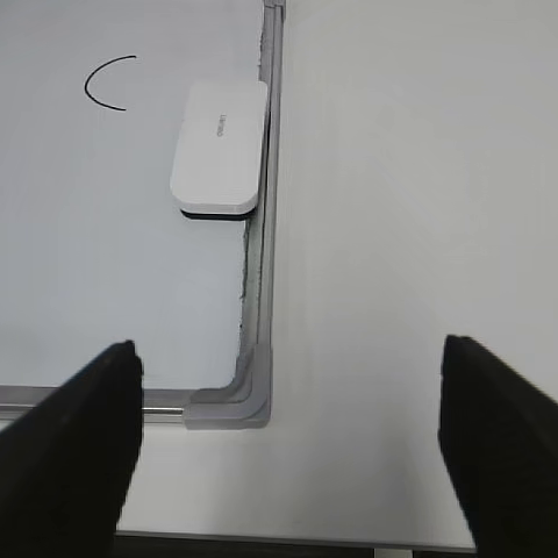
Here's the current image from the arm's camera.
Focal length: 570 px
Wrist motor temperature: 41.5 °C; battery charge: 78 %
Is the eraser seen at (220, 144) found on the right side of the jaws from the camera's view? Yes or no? No
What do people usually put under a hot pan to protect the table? A trivet or heat-resistant mat.
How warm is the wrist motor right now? 41.5 °C
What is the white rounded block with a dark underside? It looks like a whiteboard eraser.
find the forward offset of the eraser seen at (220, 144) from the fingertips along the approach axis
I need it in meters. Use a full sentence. The forward distance from the fingertips along the gripper's pointing direction to the eraser seen at (220, 144) is 0.296 m.
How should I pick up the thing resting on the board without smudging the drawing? Grip its sides and lift straight up.
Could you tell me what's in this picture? A whiteboard with a grey frame lies on a pale surface, with a white block that looks like a board eraser resting on it and a short curved black line on its left side.
